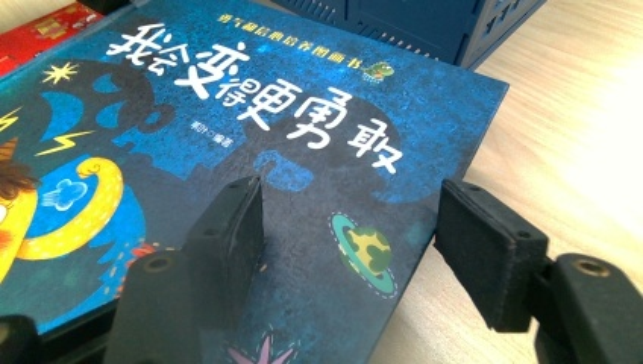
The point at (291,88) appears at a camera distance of 16.4 cm.
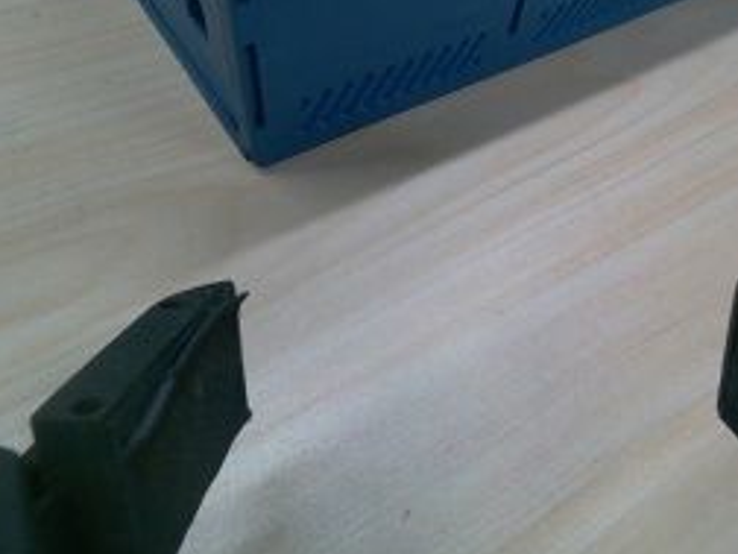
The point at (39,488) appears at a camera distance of 6.7 cm.
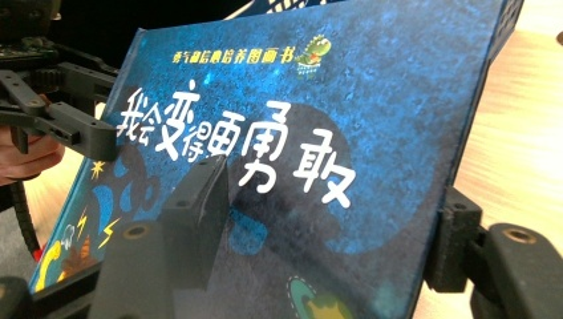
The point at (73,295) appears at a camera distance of 6.5 cm.
